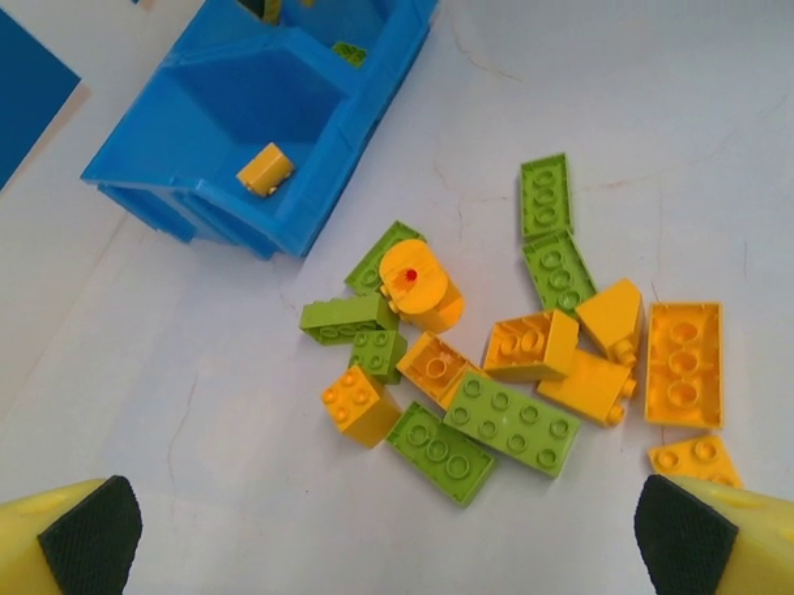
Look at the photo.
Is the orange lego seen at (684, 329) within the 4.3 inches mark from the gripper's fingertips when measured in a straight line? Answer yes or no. No
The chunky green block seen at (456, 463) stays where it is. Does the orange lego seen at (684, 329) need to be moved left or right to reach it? Left
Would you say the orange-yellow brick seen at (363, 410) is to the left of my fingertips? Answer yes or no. Yes
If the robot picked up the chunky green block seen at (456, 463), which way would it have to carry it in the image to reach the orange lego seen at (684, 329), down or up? Up
